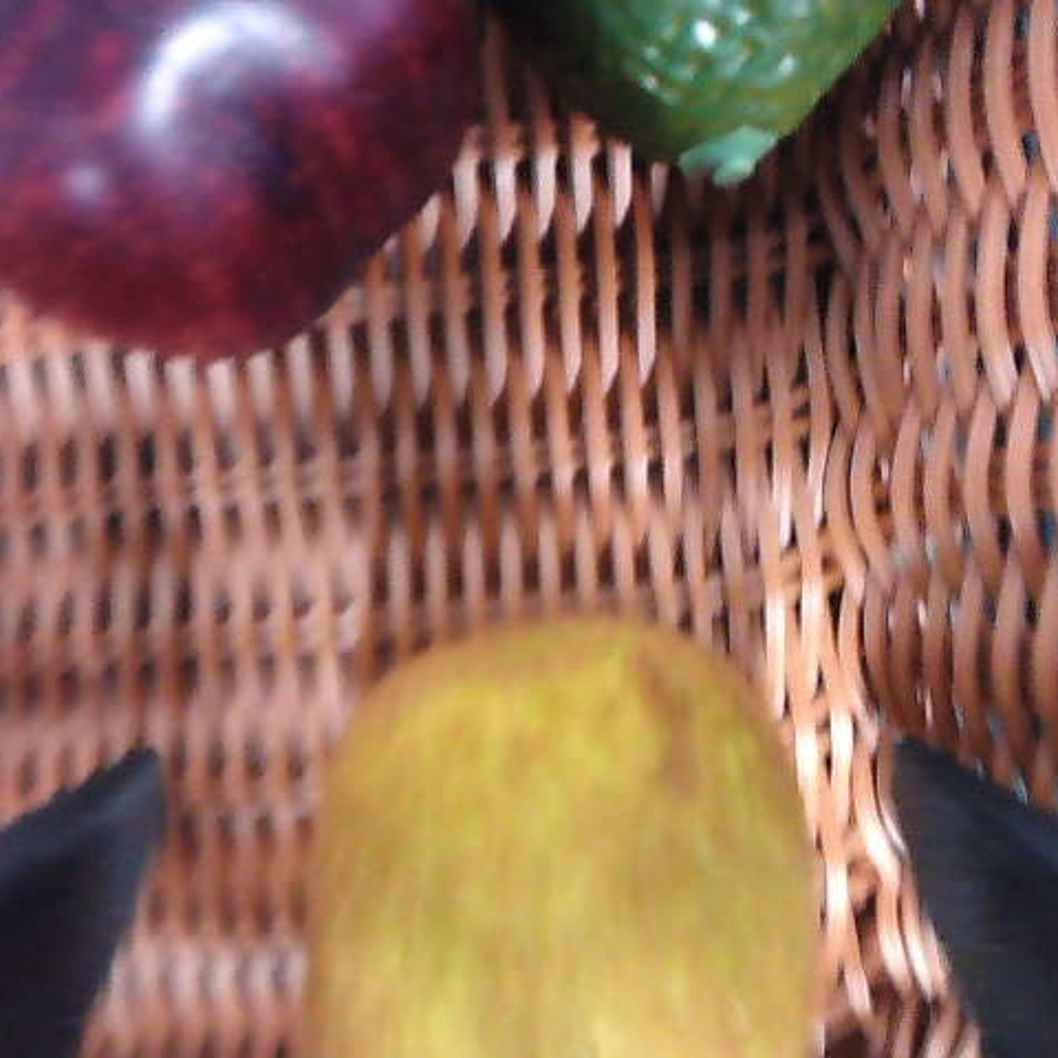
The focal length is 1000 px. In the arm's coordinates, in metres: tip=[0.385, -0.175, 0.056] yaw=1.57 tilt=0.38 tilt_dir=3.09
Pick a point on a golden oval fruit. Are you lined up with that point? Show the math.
Golden oval fruit: pixel (558, 847)
Where the gripper would land: (538, 770)
Error right in the picture ~ 0.001 m
Error up in the picture ~ -0.001 m
Picture right, in the arm's axes = (cos(yaw), sin(yaw)) = (cos(1.57), sin(1.57)) = (0.001, 1.000)
Picture up, in the arm's axes = (-sin(yaw), cos(yaw)) = (-1.000, 0.001)
Move = error right * picture right + error up * picture up = 0.001 * (0.001, 1.000) + (-0.001) * (-1.000, 0.001) = (0.001, 0.001) m
Target = tip + move = (0.385, -0.175) + (0.001, 0.001) = (0.386, -0.174) m
Distance to move = sqrt(0.001**2 + 0.001**2) = 0.001 m
Lined up (within 0.02 m)? 0.001 < 0.02, so yes
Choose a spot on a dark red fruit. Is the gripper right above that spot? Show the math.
Dark red fruit: pixel (142, 157)
Where the gripper would land: (538, 770)
Error right in the picture ~ -0.035 m
Error up in the picture ~ 0.062 m
Picture right, in the arm's axes = (cos(yaw), sin(yaw)) = (cos(1.57), sin(1.57)) = (0.001, 1.000)
Picture up, in the arm's axes = (-sin(yaw), cos(yaw)) = (-1.000, 0.001)
Move = error right * picture right + error up * picture up = -0.035 * (0.001, 1.000) + 0.062 * (-1.000, 0.001) = (-0.062, -0.035) m
Target = tip + move = (0.385, -0.175) + (-0.062, -0.035) = (0.323, -0.210) m
Distance to move = sqrt((-0.062)**2 + (-0.035)**2) = 0.071 m
Lined up (within 0.02 m)? 0.071 >= 0.02, so no
